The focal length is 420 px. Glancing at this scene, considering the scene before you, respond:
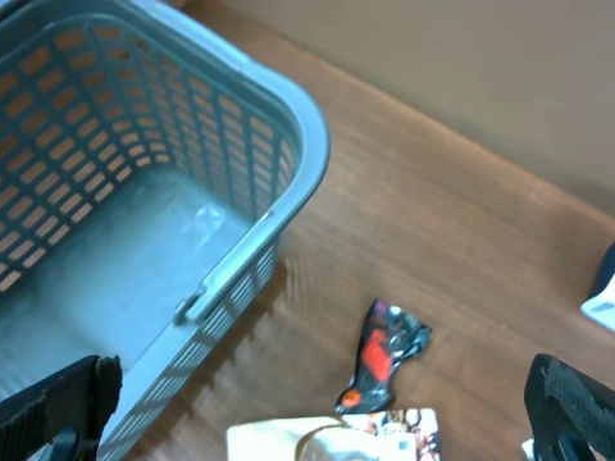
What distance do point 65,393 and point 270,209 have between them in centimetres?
20.0

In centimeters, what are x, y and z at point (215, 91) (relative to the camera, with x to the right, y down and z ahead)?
(-7.9, -12.0, 36.0)

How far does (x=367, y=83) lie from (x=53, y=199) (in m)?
0.482

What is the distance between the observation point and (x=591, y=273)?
556 millimetres

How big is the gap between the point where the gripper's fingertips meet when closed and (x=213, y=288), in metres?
0.172

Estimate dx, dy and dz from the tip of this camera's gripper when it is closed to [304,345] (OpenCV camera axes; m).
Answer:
(-0.006, 0.108, 0.420)

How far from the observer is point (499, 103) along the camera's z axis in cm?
57.5

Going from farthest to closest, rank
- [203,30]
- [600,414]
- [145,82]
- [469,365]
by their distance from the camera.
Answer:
[469,365] > [145,82] > [203,30] > [600,414]

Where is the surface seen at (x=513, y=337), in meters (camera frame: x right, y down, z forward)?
(0.263, 0.137, 0.522)

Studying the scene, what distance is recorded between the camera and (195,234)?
55.7 cm

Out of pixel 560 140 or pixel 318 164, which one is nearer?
pixel 318 164

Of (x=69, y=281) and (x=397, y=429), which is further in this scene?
(x=69, y=281)

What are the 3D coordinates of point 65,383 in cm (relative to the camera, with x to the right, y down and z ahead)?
(-4.7, 3.0, 8.1)

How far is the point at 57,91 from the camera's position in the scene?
0.421m

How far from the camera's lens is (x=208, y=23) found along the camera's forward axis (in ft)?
2.366

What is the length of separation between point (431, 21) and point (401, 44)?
62 mm

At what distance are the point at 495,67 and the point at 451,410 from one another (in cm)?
43.7

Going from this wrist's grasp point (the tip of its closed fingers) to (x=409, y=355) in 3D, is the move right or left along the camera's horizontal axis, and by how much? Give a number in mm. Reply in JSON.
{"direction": "right", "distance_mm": 121}

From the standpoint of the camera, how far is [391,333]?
506mm

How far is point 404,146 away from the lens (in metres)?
0.631

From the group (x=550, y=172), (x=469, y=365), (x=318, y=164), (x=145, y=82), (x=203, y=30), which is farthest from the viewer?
(x=550, y=172)

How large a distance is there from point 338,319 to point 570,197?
1.288 feet

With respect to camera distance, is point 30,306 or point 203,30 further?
point 30,306

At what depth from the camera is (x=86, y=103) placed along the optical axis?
45.4 cm

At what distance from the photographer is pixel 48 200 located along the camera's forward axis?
1.615 feet

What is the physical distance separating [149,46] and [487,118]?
0.468 metres

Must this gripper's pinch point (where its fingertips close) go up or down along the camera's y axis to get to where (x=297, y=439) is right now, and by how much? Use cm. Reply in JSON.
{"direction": "down", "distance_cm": 20.4}
